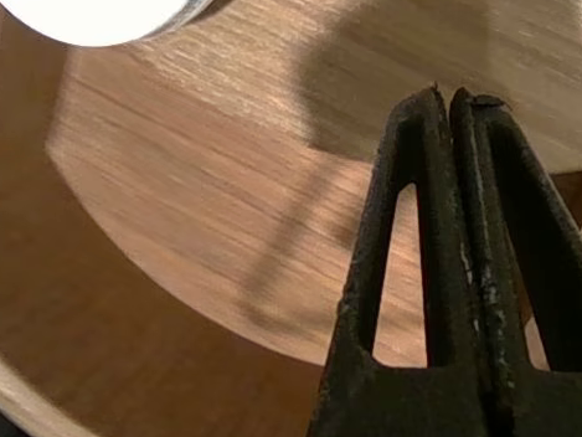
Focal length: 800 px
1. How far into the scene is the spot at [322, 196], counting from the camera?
Around 15.4 in.
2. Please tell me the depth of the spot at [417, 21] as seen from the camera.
Around 9.3 in.
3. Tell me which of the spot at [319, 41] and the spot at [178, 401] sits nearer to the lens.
The spot at [319, 41].
